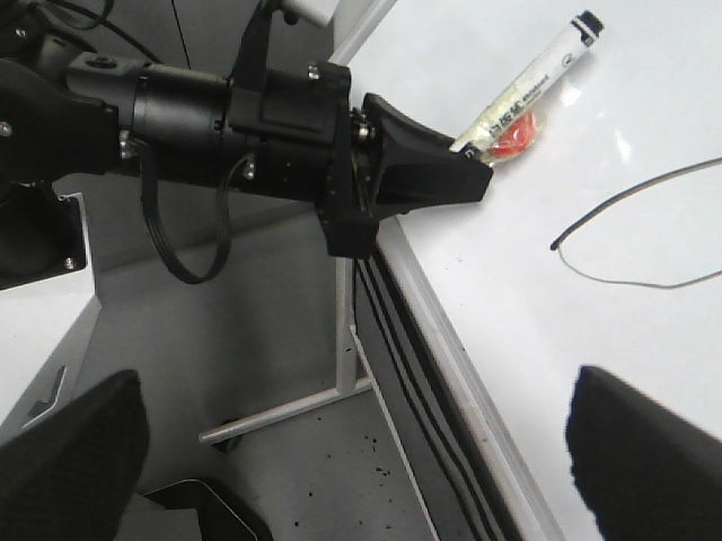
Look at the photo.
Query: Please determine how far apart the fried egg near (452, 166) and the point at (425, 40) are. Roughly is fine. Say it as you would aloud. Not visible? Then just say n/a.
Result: n/a
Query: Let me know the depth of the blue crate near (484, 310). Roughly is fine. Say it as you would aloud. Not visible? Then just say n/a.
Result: n/a
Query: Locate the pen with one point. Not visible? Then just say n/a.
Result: (530, 79)
